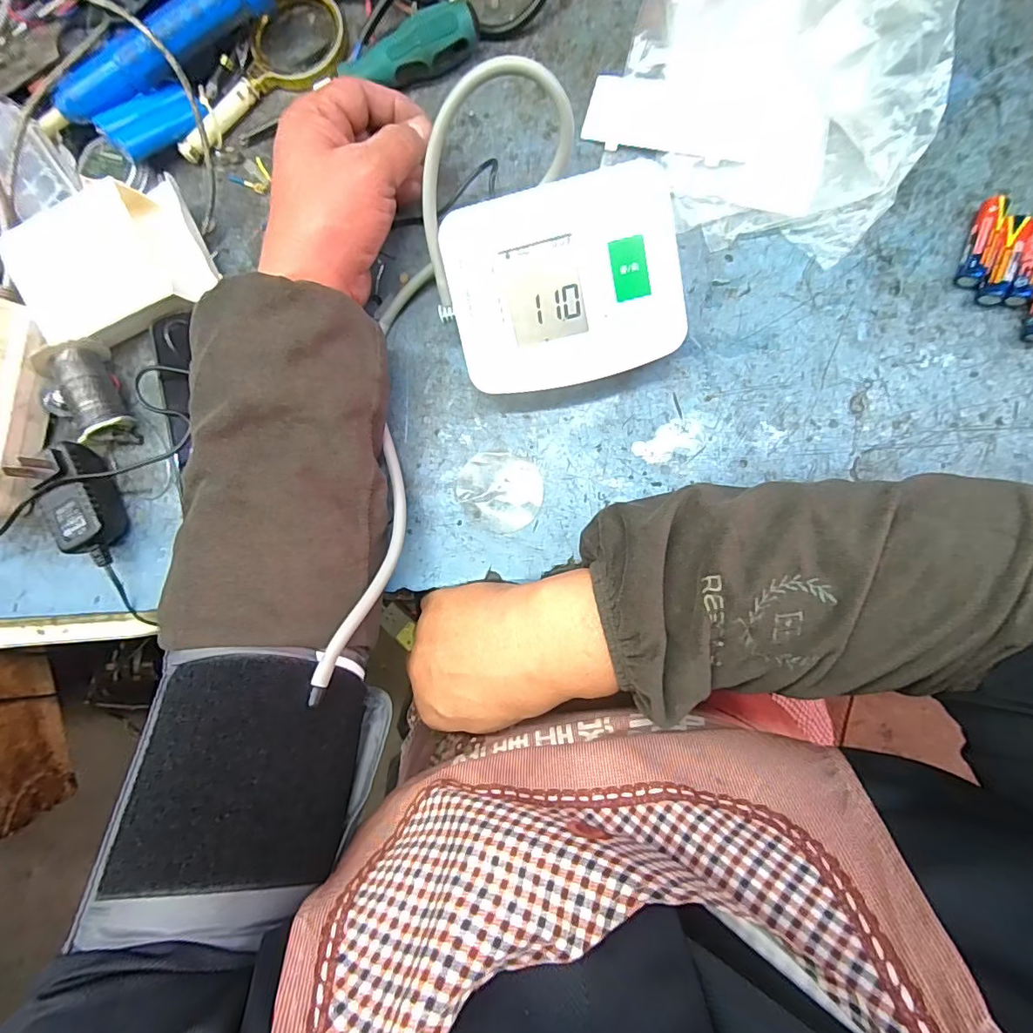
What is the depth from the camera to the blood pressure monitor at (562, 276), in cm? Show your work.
Edge pixels: (452, 309), (678, 253)
Physical size across the view ~ 14.1 cm
Size in the image = sqrt((678 - 452)**2 + (309 - 253)**2) = 233 px
Focal length ~ 510 px
Distance = focal length * physical size / size in the image = 510 * 14.1 / 233 = 30.9 cm
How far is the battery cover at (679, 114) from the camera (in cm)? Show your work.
Edge pixels: (588, 105), (756, 131)
Physical size across the view ~ 10.9 cm
Size in the image = sqrt((756 - 588)**2 + (131 - 105)**2) = 170 px
Distance = focal length * physical size / size in the image = 510 * 10.9 / 170 = 32.7 cm
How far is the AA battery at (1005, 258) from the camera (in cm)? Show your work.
Edge pixels: (1027, 216), (986, 306)
Physical size across the view ~ 5.7 cm
Size in the image = sqrt((1027 - 986)**2 + (306 - 216)**2) = 99 px
Distance = focal length * physical size / size in the image = 510 * 5.7 / 99 = 29.4 cm
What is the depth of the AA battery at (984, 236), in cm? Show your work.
Edge pixels: (998, 195), (965, 289)
Physical size across the view ~ 5.8 cm
Size in the image = sqrt((998 - 965)**2 + (289 - 195)**2) = 100 px
Distance = focal length * physical size / size in the image = 510 * 5.8 / 100 = 29.6 cm
